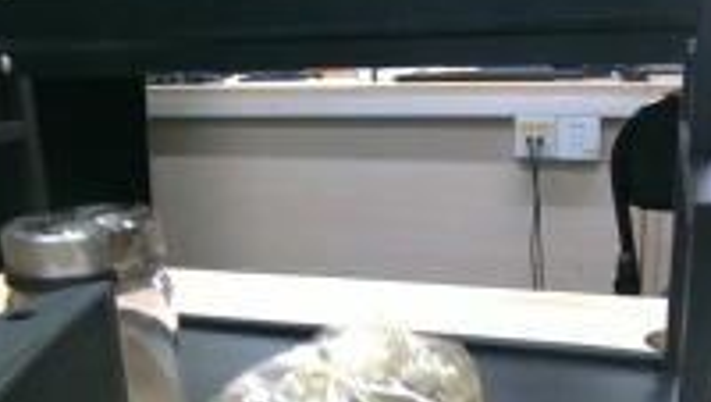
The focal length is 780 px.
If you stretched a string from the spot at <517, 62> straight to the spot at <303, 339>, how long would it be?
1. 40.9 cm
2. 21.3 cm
2
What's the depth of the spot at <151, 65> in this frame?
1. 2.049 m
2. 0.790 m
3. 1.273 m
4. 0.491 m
4
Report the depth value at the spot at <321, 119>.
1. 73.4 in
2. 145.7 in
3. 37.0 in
1
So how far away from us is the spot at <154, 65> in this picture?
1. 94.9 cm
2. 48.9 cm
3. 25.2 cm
2
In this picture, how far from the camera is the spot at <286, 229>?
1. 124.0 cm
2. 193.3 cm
2
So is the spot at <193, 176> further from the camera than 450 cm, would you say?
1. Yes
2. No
2
